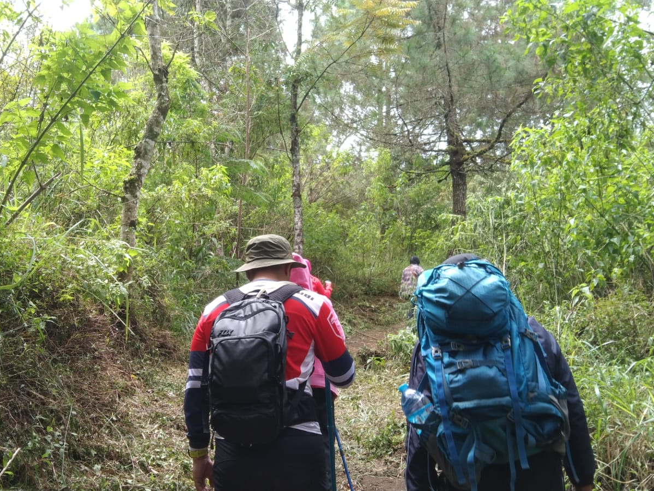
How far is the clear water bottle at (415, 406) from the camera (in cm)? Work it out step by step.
Endpoints: (404, 383), (432, 425)
Physical size ≈ 20.6 cm
Apparent size = √((432 − 404)² + (425 − 383)²) = 50 px
Focal length ≈ 550 px
Distance = focal length × physical size ÷ apparent size = 550 × 20.6 ÷ 50 = 226.6 cm
